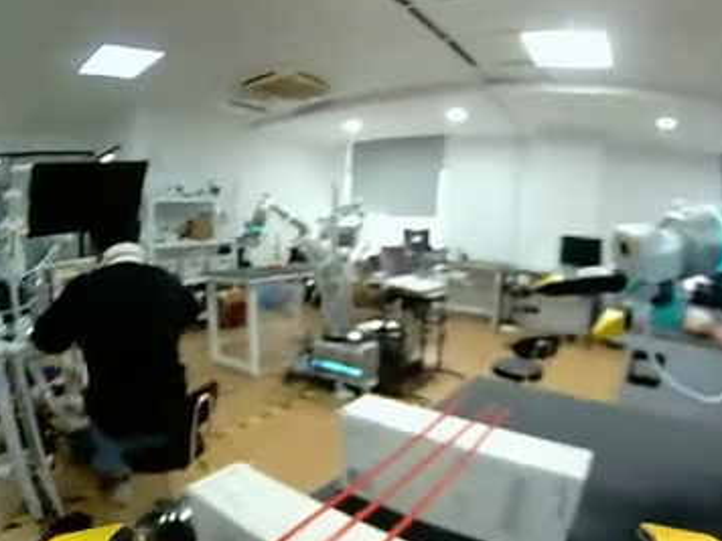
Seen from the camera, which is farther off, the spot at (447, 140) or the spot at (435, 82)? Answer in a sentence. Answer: The spot at (447, 140) is farther.
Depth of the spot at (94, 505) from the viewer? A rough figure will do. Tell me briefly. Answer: Close to 5 ft.
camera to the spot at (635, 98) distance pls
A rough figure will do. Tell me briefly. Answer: 10 ft.
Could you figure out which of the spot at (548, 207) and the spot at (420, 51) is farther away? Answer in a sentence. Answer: It's the spot at (548, 207).
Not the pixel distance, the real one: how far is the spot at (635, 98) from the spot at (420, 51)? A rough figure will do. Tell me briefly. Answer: About 6 ft apart.
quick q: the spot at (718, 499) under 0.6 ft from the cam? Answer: no
